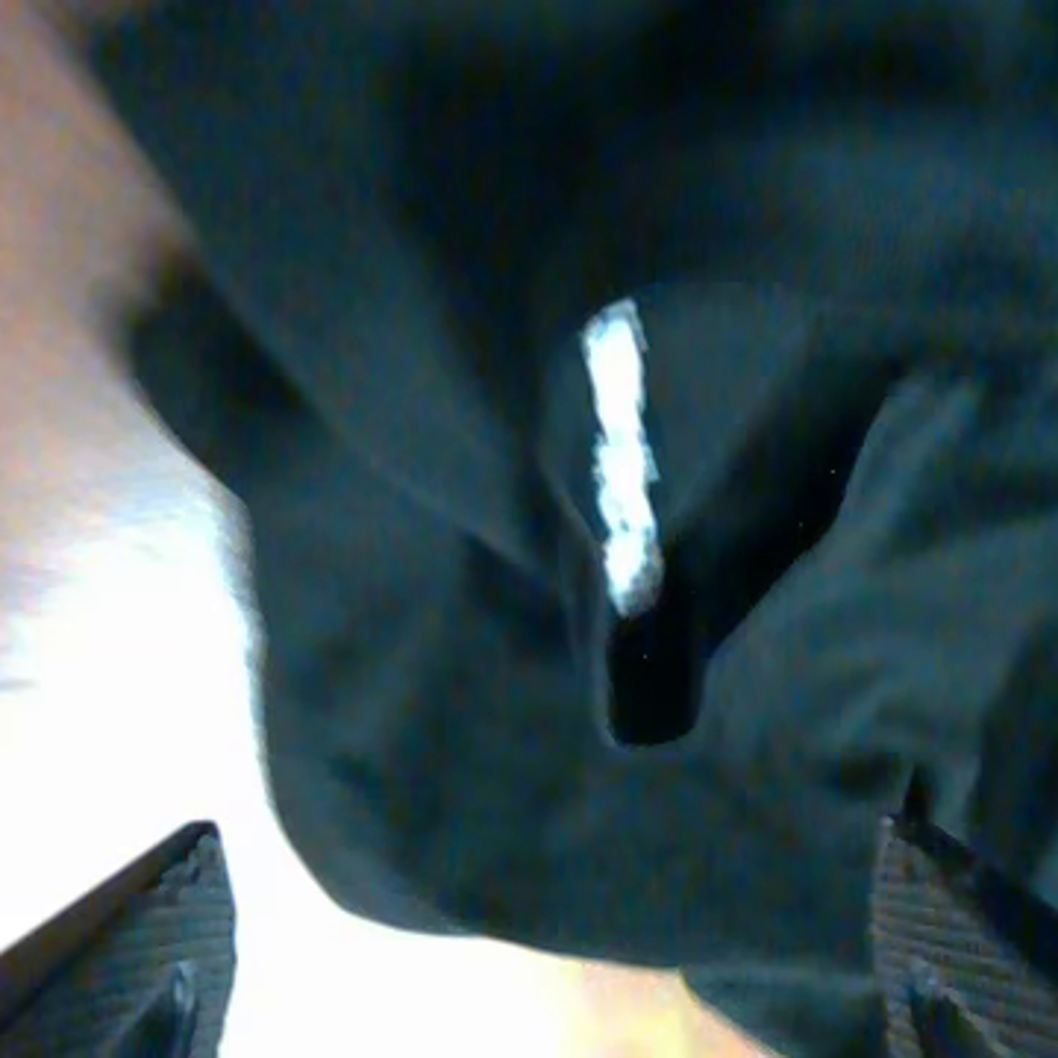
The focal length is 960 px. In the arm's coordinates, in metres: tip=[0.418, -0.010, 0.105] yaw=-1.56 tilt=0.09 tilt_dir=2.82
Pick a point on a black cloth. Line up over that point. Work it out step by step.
Black cloth: pixel (1050, 254)
Spot straight below the gripper: (572, 496)
Gap right in the image ≈ 0.066 m
Gap up in the image ≈ 0.043 m
Image right, in the arm's axes = (cos(yaw), sin(yaw)) = (cos(-1.56), sin(-1.56)) = (0.011, -1.000)
Image up, in the arm's axes = (-sin(yaw), cos(yaw)) = (1.000, 0.011)
Move = gap right × image right + gap up × image up = 0.066 × (0.011, -1.000) + 0.043 × (1.000, 0.011) = (0.044, -0.066) m
New position = tip + move = (0.418, -0.010) + (0.044, -0.066) = (0.462, -0.076) m
Length of the move = √(0.044² + (-0.066)²) = 0.079 m
Lined up before moving (within 0.02 m)? 0.079 ≥ 0.02, so no
